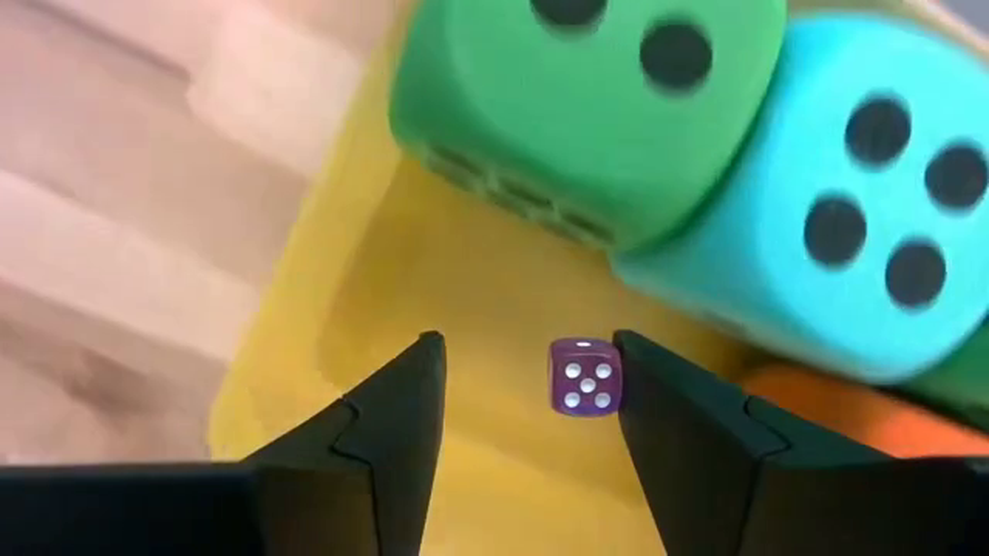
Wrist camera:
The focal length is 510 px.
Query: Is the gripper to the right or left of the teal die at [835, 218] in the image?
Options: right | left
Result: left
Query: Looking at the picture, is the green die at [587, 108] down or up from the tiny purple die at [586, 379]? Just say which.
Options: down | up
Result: up
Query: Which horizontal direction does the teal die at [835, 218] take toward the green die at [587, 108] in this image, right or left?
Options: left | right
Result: left
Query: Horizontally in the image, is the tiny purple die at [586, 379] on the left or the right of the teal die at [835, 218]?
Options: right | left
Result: left
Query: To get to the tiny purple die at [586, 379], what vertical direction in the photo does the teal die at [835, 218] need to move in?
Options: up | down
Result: down
